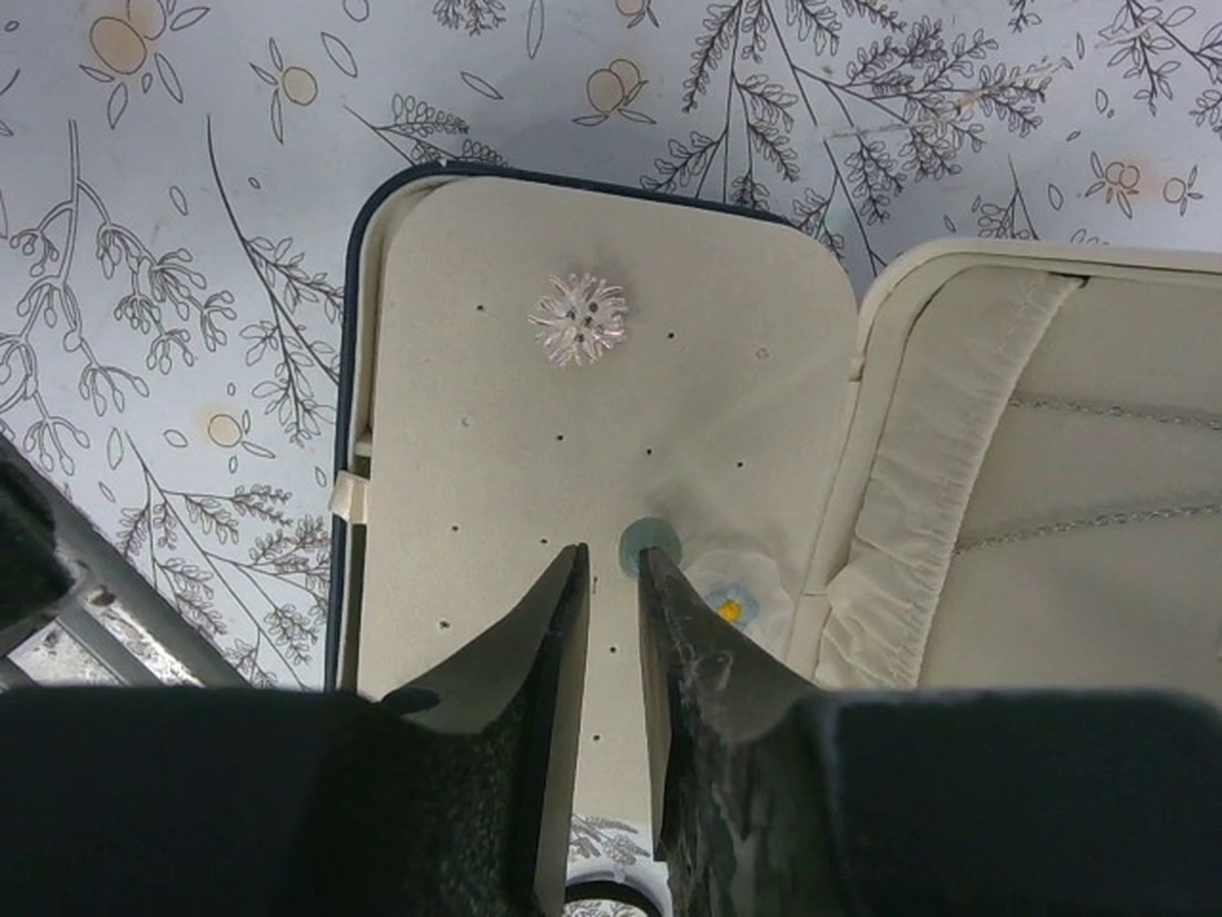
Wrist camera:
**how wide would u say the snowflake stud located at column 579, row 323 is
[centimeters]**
Approx. 1.9 centimeters.

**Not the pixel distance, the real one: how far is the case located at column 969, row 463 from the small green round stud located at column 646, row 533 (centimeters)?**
Approx. 6.7 centimeters.

